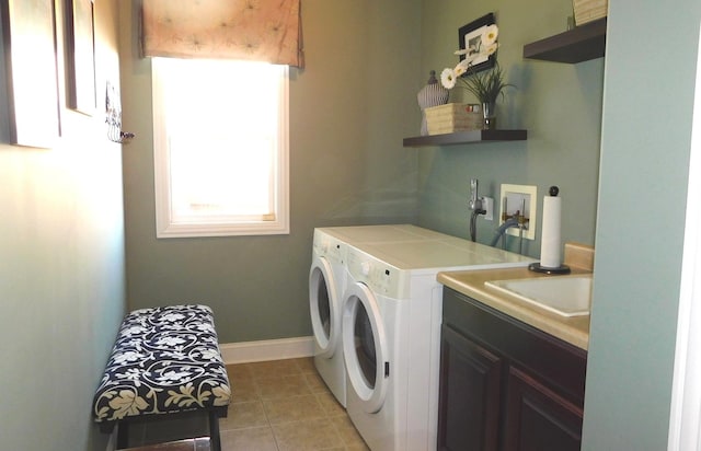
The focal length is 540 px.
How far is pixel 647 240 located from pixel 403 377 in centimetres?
119

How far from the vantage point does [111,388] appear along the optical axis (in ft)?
6.14

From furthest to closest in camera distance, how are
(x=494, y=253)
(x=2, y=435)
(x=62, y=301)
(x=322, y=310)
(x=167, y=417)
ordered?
(x=322, y=310) → (x=494, y=253) → (x=167, y=417) → (x=62, y=301) → (x=2, y=435)

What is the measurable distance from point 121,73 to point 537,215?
7.72ft

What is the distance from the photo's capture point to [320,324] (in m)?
3.14

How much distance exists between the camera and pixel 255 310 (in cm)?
344

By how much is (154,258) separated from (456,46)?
217cm

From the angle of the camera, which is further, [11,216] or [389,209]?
[389,209]

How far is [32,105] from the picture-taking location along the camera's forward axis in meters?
1.16

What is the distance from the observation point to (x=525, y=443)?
1.53m

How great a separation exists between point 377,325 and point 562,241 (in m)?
0.85

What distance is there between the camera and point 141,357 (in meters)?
2.13

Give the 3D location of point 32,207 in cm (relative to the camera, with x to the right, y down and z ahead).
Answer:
(-74, -4, 124)

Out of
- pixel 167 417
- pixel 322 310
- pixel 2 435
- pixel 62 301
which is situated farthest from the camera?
pixel 322 310

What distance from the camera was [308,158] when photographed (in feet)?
11.2

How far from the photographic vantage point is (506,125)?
2.57 metres

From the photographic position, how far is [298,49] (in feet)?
10.6

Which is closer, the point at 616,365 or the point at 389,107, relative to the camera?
the point at 616,365

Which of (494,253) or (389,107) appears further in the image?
(389,107)

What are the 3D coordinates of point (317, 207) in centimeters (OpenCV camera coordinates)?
(-22, -12, 346)

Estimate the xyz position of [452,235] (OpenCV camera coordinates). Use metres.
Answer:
(0.59, 0.06, 3.09)

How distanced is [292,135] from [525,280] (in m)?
1.91

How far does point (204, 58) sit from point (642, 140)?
260 cm
